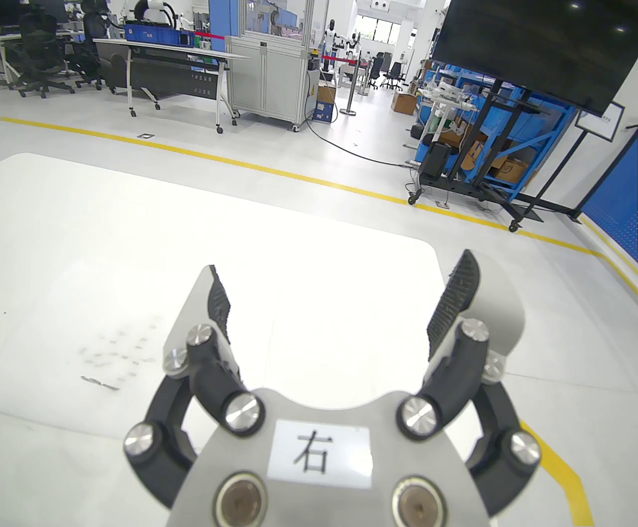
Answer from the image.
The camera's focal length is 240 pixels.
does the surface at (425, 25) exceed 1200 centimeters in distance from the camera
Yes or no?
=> no
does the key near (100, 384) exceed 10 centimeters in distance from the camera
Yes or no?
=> yes
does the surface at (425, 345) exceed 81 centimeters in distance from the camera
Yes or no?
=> no
